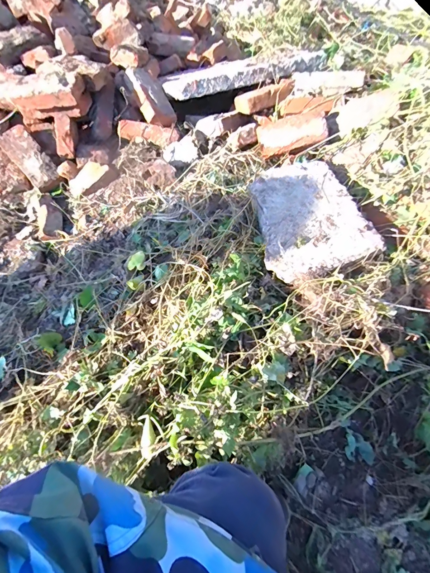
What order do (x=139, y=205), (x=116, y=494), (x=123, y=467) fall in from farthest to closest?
(x=139, y=205), (x=123, y=467), (x=116, y=494)

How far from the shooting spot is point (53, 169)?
3.725 feet

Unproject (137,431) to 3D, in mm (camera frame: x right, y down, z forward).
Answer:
(-161, 302, 658)

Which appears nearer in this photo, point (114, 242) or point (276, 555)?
point (276, 555)

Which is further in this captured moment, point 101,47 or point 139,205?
point 101,47

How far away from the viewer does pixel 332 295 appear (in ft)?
2.445

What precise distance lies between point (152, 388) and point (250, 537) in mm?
482

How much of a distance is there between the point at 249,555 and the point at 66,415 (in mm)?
574

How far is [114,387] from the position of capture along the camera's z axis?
660mm

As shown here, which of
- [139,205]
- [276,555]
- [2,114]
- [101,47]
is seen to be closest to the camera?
[276,555]

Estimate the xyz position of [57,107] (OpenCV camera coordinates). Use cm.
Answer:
(-54.8, -62.1, 109.5)

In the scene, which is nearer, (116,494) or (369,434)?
(116,494)

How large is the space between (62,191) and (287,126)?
0.852 meters

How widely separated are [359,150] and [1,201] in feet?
4.236

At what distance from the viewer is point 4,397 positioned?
2.573 feet

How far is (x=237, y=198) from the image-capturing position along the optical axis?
1042mm

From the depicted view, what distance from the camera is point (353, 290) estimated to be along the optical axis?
2.459ft

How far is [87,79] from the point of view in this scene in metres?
1.108

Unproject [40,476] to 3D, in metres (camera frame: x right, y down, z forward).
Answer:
(-0.140, 0.153, 0.254)

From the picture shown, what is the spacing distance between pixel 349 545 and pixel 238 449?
0.978 feet

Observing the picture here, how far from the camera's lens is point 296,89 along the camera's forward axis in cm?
118.3

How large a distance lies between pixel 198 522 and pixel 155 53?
6.202 feet

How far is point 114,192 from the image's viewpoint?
1.132 m
